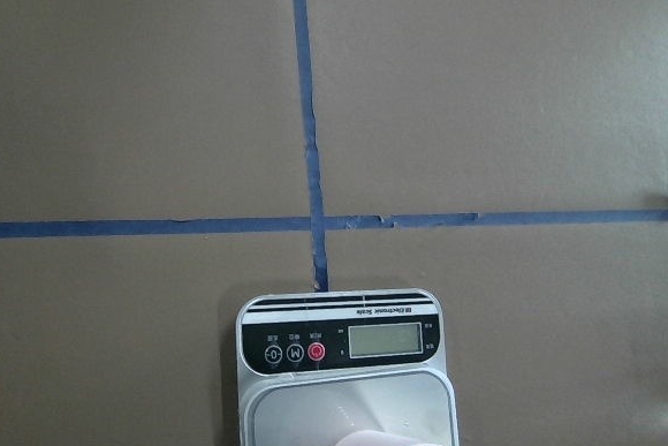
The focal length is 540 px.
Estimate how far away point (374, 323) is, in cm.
37.1
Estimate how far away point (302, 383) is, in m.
0.340
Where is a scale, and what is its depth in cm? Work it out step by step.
Position in the image: (336, 364)
Opposite edges: (240, 413), (454, 404)
Size in pixels = √((454 − 240)² + (413 − 404)²) = 214 px
Real size ≈ 14.6 cm
Depth = focal length × real size ÷ size in pixels = 540 × 14.6 ÷ 214 = 36.8 cm
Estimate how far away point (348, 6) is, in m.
0.412
